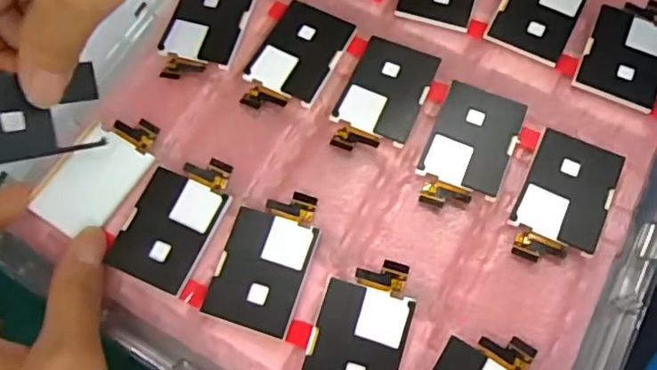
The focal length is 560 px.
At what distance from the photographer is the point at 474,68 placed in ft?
0.866

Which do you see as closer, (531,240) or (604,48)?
(531,240)

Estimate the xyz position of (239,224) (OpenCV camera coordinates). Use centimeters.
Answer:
(-3.7, 1.6, 23.2)

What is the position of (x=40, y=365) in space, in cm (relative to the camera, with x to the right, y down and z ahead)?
(-9.6, 6.0, 18.8)

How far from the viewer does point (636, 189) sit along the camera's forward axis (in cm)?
23.9

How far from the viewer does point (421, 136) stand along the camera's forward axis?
250mm

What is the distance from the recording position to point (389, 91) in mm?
252

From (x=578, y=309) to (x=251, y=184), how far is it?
0.462 ft

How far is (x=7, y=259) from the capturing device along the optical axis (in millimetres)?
238

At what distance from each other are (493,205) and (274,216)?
0.092 m

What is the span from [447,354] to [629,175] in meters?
0.113

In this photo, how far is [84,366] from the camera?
195 millimetres

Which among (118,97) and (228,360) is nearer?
(228,360)

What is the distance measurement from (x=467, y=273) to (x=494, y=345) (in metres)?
0.030

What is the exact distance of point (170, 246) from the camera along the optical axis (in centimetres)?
23.0

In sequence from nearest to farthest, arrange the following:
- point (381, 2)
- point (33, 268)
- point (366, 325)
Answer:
point (366, 325) → point (33, 268) → point (381, 2)

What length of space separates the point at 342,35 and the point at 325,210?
85 millimetres

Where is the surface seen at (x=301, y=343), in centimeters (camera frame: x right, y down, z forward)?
(-1.1, 6.2, 21.9)

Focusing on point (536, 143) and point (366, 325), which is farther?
point (536, 143)

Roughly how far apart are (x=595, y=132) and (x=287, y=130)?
13.7cm

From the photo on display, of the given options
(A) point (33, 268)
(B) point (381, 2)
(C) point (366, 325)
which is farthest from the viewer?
(B) point (381, 2)

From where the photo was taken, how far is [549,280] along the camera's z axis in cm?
22.4

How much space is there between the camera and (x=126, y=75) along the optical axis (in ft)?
0.858
